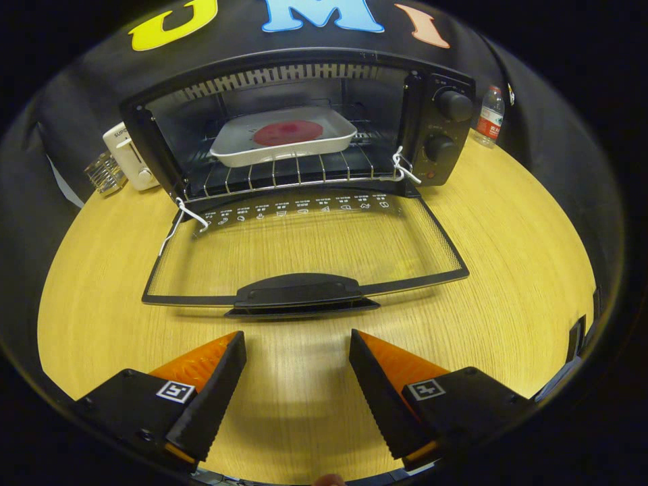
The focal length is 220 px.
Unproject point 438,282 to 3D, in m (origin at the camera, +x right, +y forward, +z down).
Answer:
(0.082, 0.140, 0.031)

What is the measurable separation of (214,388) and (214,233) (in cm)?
18.6

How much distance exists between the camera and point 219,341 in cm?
12.1

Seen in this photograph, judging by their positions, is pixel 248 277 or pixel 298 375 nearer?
pixel 298 375

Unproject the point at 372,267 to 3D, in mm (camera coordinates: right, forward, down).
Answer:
(44, 196, 25)

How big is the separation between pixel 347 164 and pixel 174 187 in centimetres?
18.1

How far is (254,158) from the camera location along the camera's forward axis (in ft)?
0.63

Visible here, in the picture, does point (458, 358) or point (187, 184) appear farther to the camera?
point (187, 184)

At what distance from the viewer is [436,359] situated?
0.15 m

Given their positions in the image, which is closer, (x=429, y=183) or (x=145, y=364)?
(x=145, y=364)

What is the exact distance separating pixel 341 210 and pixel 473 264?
0.519 feet

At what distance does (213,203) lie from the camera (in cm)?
20.8

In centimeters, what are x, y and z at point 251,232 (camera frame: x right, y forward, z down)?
(-7.4, 21.7, -1.3)

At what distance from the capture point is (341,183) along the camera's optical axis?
0.21m

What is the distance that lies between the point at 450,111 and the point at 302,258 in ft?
0.71

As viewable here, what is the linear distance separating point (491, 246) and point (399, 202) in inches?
5.11

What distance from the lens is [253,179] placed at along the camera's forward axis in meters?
0.20

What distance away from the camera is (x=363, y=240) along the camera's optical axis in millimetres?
211

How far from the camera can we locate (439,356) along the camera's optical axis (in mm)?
148

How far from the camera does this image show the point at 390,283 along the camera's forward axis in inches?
5.64

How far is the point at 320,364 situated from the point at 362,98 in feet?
1.23
